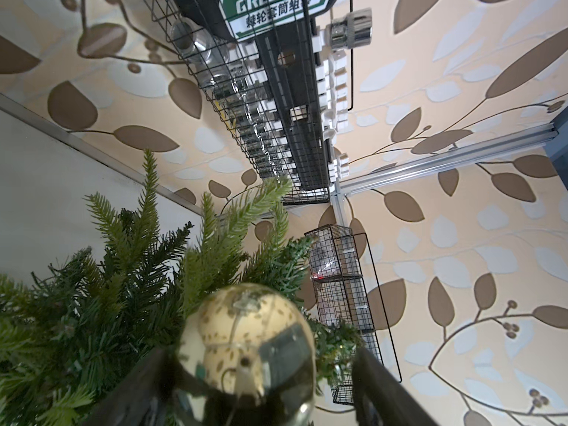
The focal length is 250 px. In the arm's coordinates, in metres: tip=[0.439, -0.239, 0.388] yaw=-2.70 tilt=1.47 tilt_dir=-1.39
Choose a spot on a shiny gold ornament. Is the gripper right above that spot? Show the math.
Shiny gold ornament: at (249, 356)
Where the gripper would land: (54, 392)
Offset right in the image ≈ -0.028 m, ignoring height (the point only appears right of the landing spot because of the viewpoint)
Offset up in the image ≈ -0.009 m, ignoring height (the point only appears above the landing spot because of the viewpoint)
Image right, in the arm's axes = (cos(yaw), sin(yaw)) = (cos(-2.70), sin(-2.70)) = (-0.904, -0.427)
Image up, in the arm's axes = (-sin(yaw), cos(yaw)) = (0.427, -0.904)
Move = offset right * image right + offset up * image up = -0.028 * (-0.904, -0.427) + (-0.009) * (0.427, -0.904) = (0.021, 0.020) m
New position = tip + move = (0.439, -0.239) + (0.021, 0.020) = (0.460, -0.219) m
Distance to move = sqrt(0.021^2 + 0.020^2) = 0.029 m
Lined up (within 0.02 m)? 0.029 >= 0.02, so no
